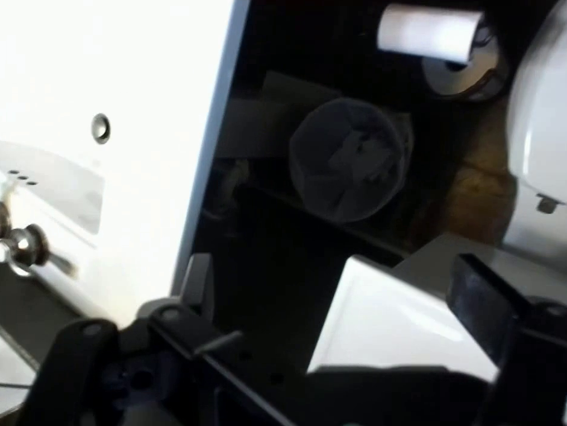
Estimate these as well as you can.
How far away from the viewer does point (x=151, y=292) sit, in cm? ~52.8 centimeters.
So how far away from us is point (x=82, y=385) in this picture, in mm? ~85 millimeters.
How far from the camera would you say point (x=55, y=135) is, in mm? ~591 millimeters.
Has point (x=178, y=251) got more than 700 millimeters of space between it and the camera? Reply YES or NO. NO.
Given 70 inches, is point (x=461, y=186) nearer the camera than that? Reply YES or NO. YES.
